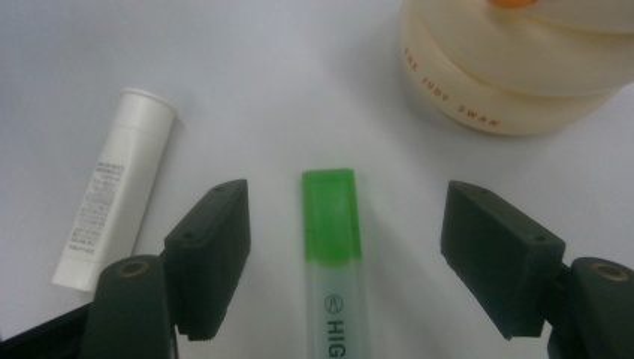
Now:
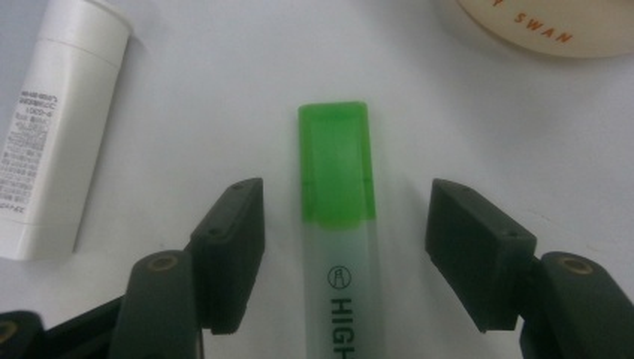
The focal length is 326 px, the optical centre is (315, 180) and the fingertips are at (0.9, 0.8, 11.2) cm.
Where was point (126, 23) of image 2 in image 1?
[172, 109]
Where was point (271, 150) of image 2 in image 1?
[281, 205]
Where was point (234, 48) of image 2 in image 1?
[253, 127]
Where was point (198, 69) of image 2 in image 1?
[225, 143]
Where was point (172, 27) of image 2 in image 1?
[206, 111]
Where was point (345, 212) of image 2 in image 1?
[337, 251]
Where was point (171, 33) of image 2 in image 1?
[205, 116]
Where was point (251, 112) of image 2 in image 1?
[265, 176]
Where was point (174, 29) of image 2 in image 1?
[207, 112]
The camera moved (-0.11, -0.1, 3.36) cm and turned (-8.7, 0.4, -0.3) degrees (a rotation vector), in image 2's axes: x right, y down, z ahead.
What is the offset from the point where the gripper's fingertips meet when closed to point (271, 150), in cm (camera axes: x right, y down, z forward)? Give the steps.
Same point in image 1: (281, 205)
Lens distortion: small
Without the rotation = (281, 205) rotated by (8.7, -0.4, 0.3) degrees = (279, 155)
Shift in x = 279 - 271 = 8 px, too small to triangulate
Depth ≈ 11.8 cm
Right of the camera = (x - centre x) × depth / focal length = (271 - 315) × 11.8 / 326 = -1.6 cm
Down from the camera = (y - centre y) × depth / focal length = (150 - 180) × 11.8 / 326 = -1.1 cm
Offset = (right, down, depth) - fingertips = (-1.6, -1.1, 11.8) - (0.9, 0.8, 11.2) = (-2.5, -1.9, 0.6) cm
Would closing now pinch that exact spot? maybe
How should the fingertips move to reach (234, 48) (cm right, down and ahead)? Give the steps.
Same point in image 1: (253, 127)
Lens distortion: small
Without the rotation = (253, 127) rotated by (8.7, -0.4, 0.3) degrees = (249, 74)
Shift in y = 74 - 48 = 26 px
Pixels from centre = 74 - 180 = -106 px
Depth = (focal length × move down - pixels from centre × move ahead) / shift = (326 × (-0.1) - (-106) × 3.36) / 26 = (-32.6 - (-356.16)) / 26 = 323.56 / 26 = 12.4 cm
Right of the camera = (x - centre x) × depth / focal length = (234 - 315) × 12.4 / 326 = -3.1 cm
Down from the camera = (y - centre y) × depth / focal length = (48 - 180) × 12.4 / 326 = -5.0 cm
Offset = (right, down, depth) - fingertips = (-3.1, -5.0, 12.4) - (0.9, 0.8, 11.2) = (-4.0, -5.8, 1.2) cm
Would closing now pinch that exact spot? no
